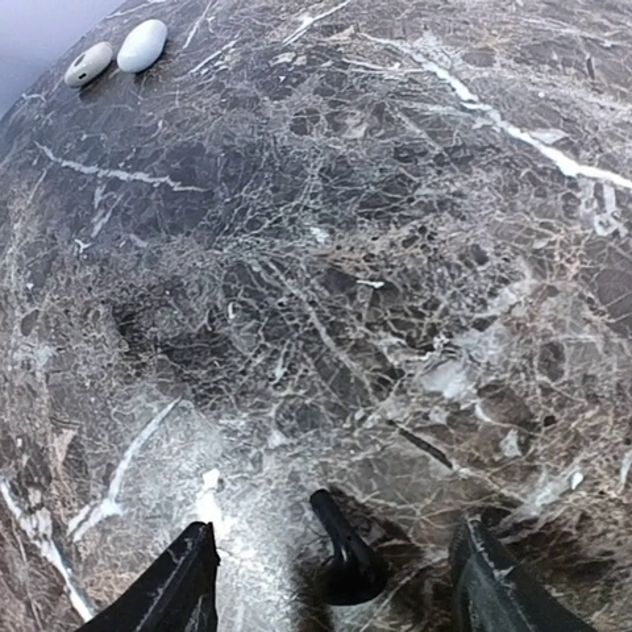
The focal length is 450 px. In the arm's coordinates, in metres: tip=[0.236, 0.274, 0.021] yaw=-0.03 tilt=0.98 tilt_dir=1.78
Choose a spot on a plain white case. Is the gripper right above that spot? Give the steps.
Plain white case: pixel (141, 49)
Spot straight below the gripper: (350, 545)
Offset right in the image ≈ -0.153 m
Offset up in the image ≈ 0.321 m
Image right, in the arm's axes = (cos(yaw), sin(yaw)) = (cos(-0.03), sin(-0.03)) = (1.000, -0.030)
Image up, in the arm's axes = (-sin(yaw), cos(yaw)) = (0.030, 1.000)
Move = offset right * image right + offset up * image up = -0.153 * (1.000, -0.030) + 0.321 * (0.030, 1.000) = (-0.143, 0.326) m
Goal = tip + move = (0.236, 0.274) + (-0.143, 0.326) = (0.093, 0.600) m
Length of the move = sqrt((-0.143)^2 + 0.326^2) = 0.356 m
Lined up (within 0.02 m)? 0.356 >= 0.02, so no
